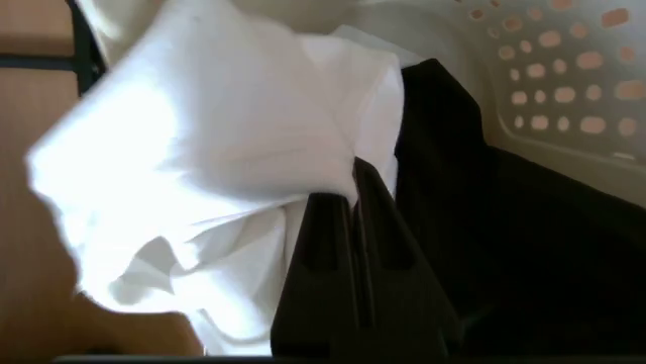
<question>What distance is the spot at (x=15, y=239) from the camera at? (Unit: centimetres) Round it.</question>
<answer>About 51 centimetres</answer>
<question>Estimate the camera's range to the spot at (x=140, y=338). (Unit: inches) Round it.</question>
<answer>About 22 inches</answer>
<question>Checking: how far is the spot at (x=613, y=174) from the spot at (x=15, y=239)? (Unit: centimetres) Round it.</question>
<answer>About 79 centimetres</answer>
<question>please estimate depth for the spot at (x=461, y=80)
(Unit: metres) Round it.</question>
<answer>About 0.46 metres</answer>
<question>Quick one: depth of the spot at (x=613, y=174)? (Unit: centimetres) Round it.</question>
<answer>About 31 centimetres</answer>
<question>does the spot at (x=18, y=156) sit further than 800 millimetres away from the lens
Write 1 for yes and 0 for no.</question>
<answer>0</answer>
